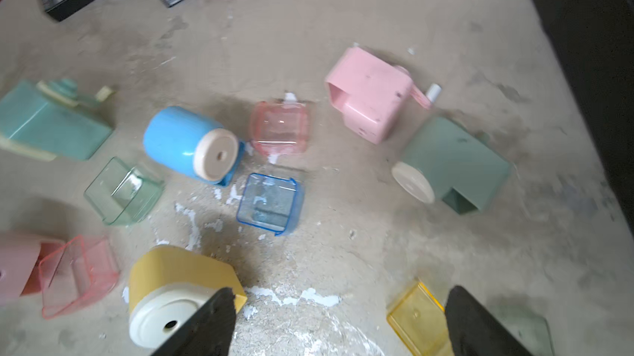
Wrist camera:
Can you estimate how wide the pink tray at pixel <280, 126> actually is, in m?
0.074 m
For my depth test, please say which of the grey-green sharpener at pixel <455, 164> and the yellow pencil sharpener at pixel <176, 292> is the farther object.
The grey-green sharpener
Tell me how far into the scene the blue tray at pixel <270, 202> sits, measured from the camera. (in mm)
288 mm
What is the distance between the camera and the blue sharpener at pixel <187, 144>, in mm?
224 mm
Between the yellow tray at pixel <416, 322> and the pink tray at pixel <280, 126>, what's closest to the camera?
The yellow tray
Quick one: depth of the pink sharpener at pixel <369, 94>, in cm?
24.9 cm
